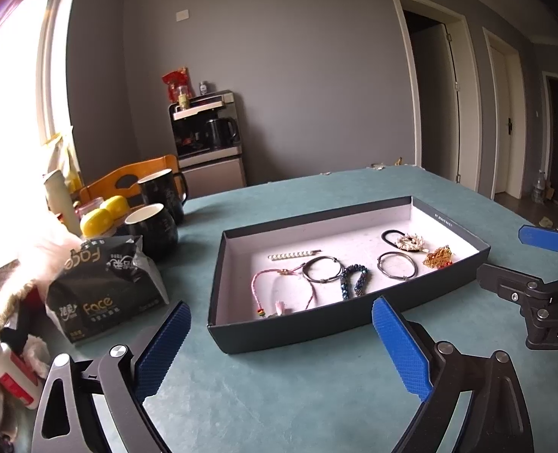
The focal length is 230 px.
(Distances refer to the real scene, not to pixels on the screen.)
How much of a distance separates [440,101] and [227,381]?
2688 millimetres

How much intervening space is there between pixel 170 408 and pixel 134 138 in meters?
1.575

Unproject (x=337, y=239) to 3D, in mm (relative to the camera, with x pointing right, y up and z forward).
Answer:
(80, -18, 316)

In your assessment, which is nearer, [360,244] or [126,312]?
[126,312]

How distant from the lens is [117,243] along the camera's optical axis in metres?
0.224

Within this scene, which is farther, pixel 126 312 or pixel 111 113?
pixel 111 113

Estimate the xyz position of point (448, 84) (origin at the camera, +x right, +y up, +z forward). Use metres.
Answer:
(1.722, 1.488, 1.577)

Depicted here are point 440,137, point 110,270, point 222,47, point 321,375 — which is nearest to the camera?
point 321,375

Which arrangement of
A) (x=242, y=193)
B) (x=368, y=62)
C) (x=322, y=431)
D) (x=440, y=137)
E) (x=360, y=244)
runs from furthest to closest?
(x=440, y=137) > (x=368, y=62) > (x=242, y=193) > (x=360, y=244) > (x=322, y=431)

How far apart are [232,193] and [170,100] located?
3.434 ft

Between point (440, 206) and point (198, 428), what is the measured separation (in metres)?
0.482

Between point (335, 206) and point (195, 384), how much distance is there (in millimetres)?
365

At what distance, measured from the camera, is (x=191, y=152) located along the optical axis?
51.68 inches

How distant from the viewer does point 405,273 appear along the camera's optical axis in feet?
0.752

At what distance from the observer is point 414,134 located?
4.788 ft

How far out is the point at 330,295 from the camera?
22.4 centimetres

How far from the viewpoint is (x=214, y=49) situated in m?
1.101

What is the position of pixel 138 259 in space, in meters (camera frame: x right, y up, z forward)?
(-0.157, -0.035, 0.225)

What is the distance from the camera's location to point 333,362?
0.514ft

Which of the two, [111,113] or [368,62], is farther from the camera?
[368,62]

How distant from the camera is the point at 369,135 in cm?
144.3

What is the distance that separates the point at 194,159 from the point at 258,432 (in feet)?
3.710

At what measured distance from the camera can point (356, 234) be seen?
320mm
